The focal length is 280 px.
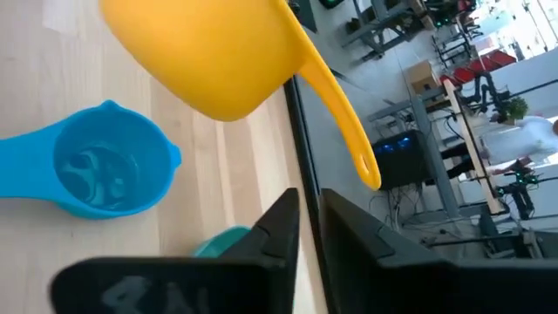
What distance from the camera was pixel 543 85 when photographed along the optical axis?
3.367m

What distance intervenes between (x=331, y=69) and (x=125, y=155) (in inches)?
110.71

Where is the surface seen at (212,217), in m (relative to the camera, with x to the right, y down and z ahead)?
(-0.074, 0.070, 0.315)

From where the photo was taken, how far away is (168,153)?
0.236 meters

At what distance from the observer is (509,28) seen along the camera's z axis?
3659 mm

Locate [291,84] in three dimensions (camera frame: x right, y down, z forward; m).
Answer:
(0.023, -0.123, 0.494)

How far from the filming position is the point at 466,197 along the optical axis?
3.204 m

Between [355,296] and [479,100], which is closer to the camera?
[355,296]

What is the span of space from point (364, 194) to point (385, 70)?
2.449m

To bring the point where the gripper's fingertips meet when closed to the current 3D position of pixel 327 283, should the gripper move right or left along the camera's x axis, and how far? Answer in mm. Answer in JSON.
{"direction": "right", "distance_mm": 63}

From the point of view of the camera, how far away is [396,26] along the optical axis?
3.343 metres

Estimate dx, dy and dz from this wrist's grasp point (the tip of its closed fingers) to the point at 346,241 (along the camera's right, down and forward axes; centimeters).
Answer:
(0.7, 0.3, -3.8)

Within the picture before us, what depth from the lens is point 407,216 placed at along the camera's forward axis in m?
3.224

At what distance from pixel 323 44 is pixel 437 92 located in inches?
54.35

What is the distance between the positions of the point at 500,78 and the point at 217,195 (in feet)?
14.935

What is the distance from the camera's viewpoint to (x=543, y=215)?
3081 millimetres

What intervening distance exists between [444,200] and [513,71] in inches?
83.82

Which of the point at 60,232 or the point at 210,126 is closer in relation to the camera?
the point at 60,232

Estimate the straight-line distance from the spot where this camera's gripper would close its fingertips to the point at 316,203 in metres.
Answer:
0.343

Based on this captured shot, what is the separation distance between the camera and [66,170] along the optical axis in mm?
225

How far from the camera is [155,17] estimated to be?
0.293ft

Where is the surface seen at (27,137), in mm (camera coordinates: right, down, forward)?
(-156, -11, 174)

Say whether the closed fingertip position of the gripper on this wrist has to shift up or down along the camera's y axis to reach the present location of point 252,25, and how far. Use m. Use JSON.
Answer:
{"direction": "up", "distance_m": 0.061}

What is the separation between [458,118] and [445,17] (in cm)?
125.0

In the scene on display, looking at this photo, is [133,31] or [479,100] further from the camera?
[479,100]

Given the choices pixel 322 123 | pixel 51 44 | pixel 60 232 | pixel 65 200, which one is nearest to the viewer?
pixel 65 200

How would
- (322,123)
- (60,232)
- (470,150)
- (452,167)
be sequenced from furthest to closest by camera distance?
1. (452,167)
2. (470,150)
3. (322,123)
4. (60,232)
